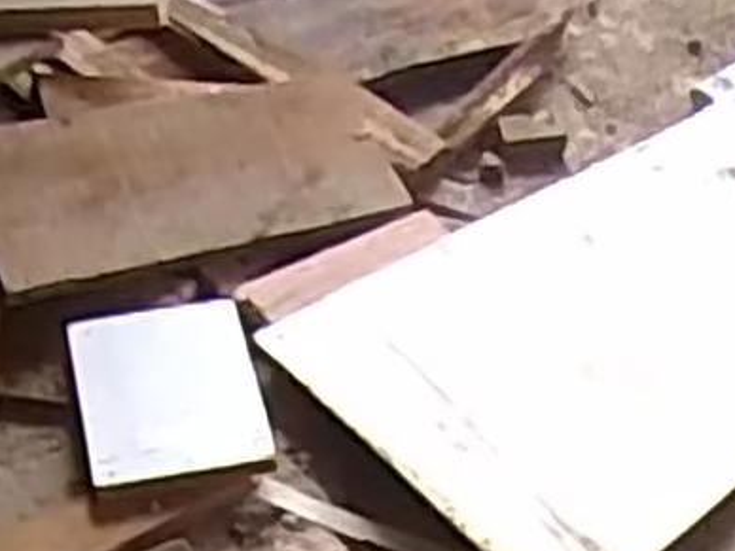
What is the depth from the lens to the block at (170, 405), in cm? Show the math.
Opposite edges: (76, 408), (258, 380)
True span across the line of sight: about 11.0 cm
Span in pixels = sqrt((258 - 76)^2 + (408 - 380)^2) = 184 px
Focal length: about 1430 px
Depth = focal length * true span / span in pixels = 1430 * 11.0 / 184 = 85.5 cm
